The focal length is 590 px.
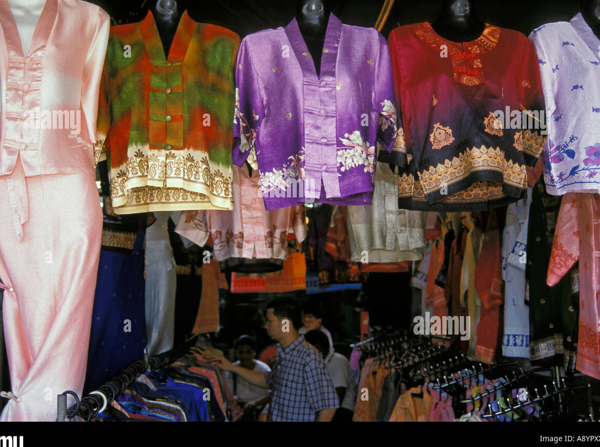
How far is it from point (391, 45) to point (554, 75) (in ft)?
2.60

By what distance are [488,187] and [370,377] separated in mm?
2752

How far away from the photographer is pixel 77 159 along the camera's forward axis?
8.05 ft

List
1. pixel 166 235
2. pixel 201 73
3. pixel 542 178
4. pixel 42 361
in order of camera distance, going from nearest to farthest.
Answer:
pixel 42 361 < pixel 201 73 < pixel 542 178 < pixel 166 235

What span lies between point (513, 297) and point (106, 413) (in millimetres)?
2725

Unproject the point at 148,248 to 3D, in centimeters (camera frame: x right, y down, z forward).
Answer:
(-116, 19, 456)

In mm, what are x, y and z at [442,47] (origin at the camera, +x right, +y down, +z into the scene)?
(685, -850, 2872)

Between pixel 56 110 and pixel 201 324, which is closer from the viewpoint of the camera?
pixel 56 110

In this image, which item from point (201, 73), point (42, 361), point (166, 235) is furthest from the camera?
point (166, 235)

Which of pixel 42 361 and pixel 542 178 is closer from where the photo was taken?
pixel 42 361

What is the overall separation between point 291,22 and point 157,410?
217 centimetres

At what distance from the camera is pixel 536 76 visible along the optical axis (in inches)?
114

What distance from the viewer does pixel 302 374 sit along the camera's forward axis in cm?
439

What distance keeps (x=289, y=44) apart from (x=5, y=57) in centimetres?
125

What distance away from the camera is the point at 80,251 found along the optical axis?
7.97 feet

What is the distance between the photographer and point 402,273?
26.6 feet

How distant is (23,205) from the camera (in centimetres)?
239

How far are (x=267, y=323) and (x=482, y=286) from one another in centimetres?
173

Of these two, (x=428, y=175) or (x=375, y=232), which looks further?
(x=375, y=232)

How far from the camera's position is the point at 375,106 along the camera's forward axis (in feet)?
9.31

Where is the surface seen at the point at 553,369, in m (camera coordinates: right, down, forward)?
(1.44, 0.83, 3.42)

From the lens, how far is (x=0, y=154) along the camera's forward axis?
92.7 inches

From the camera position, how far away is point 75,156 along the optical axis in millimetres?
2449
